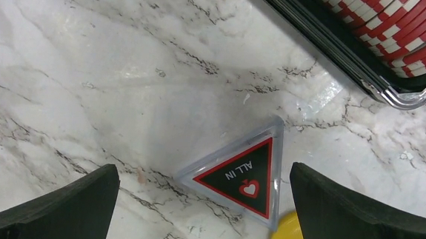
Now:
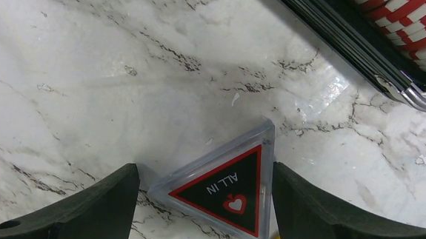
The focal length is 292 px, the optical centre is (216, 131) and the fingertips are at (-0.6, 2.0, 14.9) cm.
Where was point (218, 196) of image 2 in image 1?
[235, 182]
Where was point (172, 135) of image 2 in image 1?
[192, 128]
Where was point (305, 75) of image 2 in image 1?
[305, 79]
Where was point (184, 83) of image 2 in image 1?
[204, 84]
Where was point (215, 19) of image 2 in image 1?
[231, 32]
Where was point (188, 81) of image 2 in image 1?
[207, 83]
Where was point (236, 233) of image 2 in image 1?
[247, 215]
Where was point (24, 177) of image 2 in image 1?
[65, 161]
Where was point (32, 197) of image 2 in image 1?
[70, 179]
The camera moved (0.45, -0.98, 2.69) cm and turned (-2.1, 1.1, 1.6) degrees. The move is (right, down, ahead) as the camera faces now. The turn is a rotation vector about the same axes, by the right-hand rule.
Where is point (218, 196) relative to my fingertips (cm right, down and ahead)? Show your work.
Match in image 1: (235, 182)
Lens distortion: small
Corrected for the turn = (235, 182) rotated by (2.1, -1.1, -1.6) degrees = (231, 171)
Shift in y = 171 - 196 = -25 px
Pixels from centre = 171 - 131 = 40 px
Depth = (focal length * move down - pixels from centre * move ahead) / shift = (292 * (-0.98) - 40 * 2.69) / (-25) = (-286.16 - 107.6) / (-25) = -393.76 / (-25) = 15.8 cm
Right of the camera = (x - centre x) * depth / focal length = (218 - 216) * 15.8 / 292 = 0.1 cm
Down from the camera = (y - centre y) * depth / focal length = (196 - 131) * 15.8 / 292 = 3.5 cm
Offset = (right, down, depth) - fingertips = (0.1, 3.5, 15.8) - (-0.6, 2.0, 14.9) = (0.7, 1.5, 0.9) cm
If I closed now, would that point be between the fingertips? maybe
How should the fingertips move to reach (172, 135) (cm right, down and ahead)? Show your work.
Match in image 1: (192, 128)
Lens distortion: small
Corrected for the turn = (192, 128) rotated by (2.1, -1.1, -1.6) degrees = (186, 118)
Shift in y = 118 - 135 = -17 px
Pixels from centre = 118 - 131 = -13 px
Depth = (focal length * move down - pixels from centre * move ahead) / shift = (292 * (-0.98) - (-13) * 2.69) / (-17) = (-286.16 - (-34.97)) / (-17) = -251.19 / (-17) = 14.8 cm
Right of the camera = (x - centre x) * depth / focal length = (172 - 216) * 14.8 / 292 = -2.2 cm
Down from the camera = (y - centre y) * depth / focal length = (135 - 131) * 14.8 / 292 = 0.2 cm
Offset = (right, down, depth) - fingertips = (-2.2, 0.2, 14.8) - (-0.6, 2.0, 14.9) = (-1.6, -1.8, -0.1) cm
If I closed now, would that point be between the fingertips? maybe
